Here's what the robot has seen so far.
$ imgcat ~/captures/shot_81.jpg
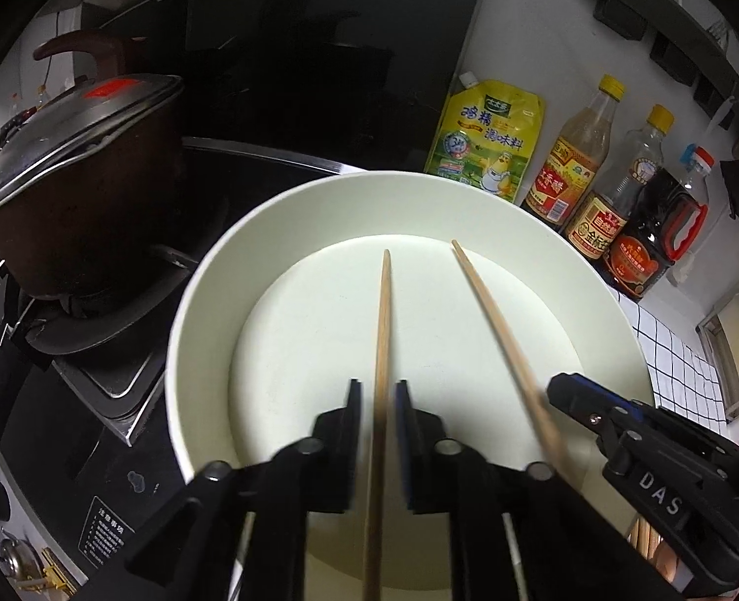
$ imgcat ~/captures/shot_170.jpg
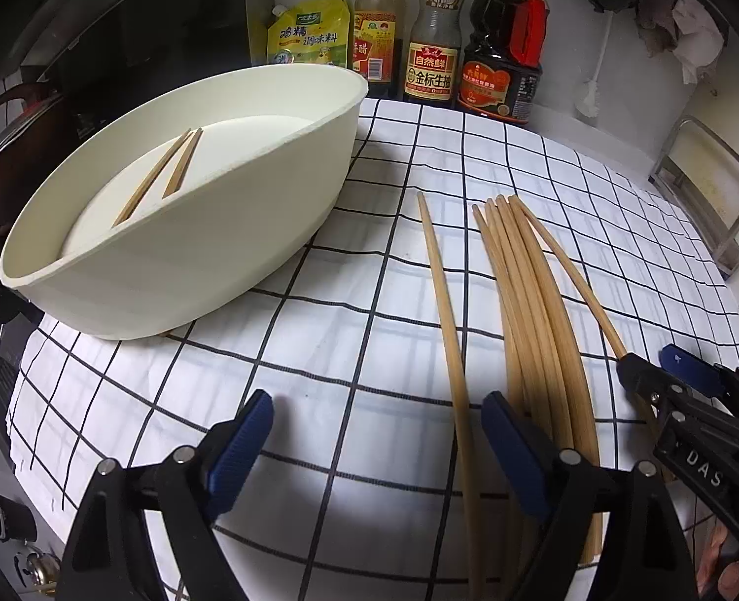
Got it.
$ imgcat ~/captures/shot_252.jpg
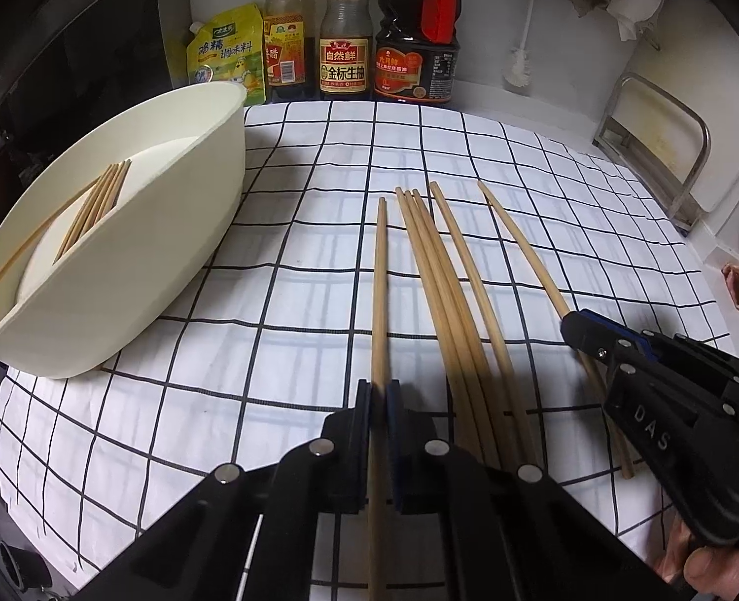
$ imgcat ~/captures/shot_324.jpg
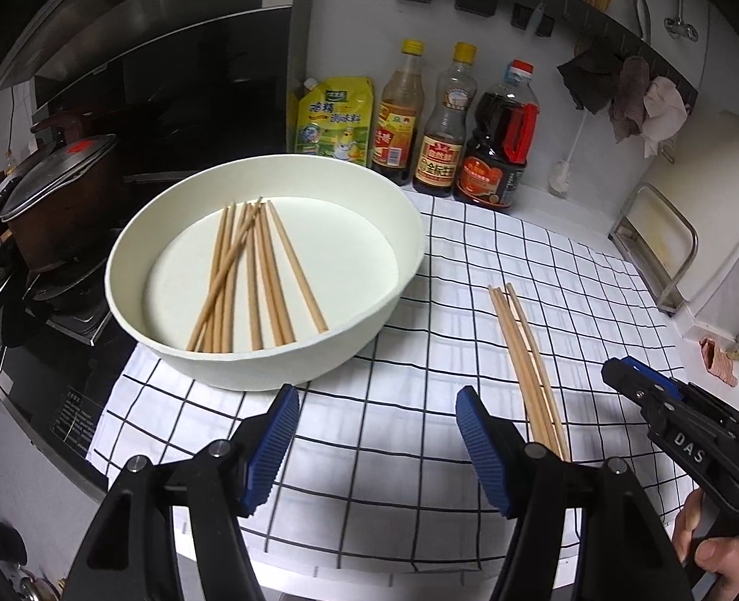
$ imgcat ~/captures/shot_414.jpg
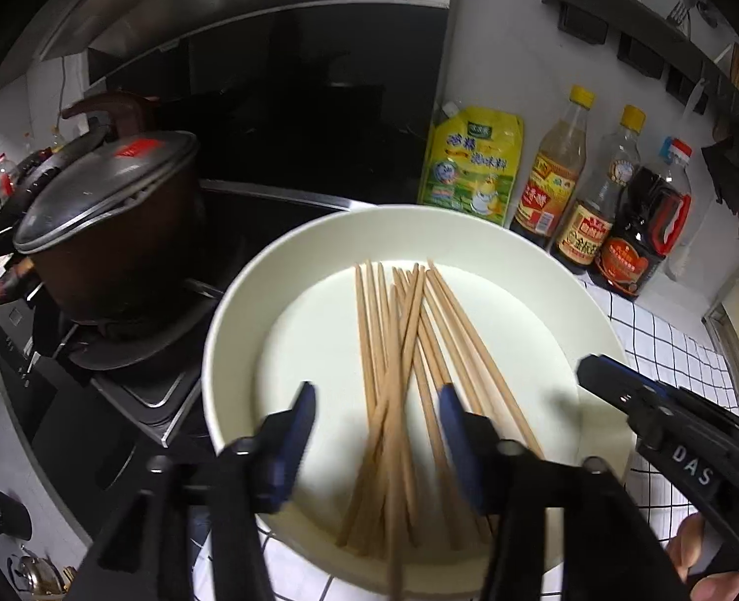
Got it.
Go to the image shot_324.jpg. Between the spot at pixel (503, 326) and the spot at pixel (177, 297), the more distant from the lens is the spot at pixel (503, 326).
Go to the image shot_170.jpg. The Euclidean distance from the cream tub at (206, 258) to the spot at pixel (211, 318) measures 0.053 metres.
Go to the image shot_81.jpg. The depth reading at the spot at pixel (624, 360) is 0.164 metres.
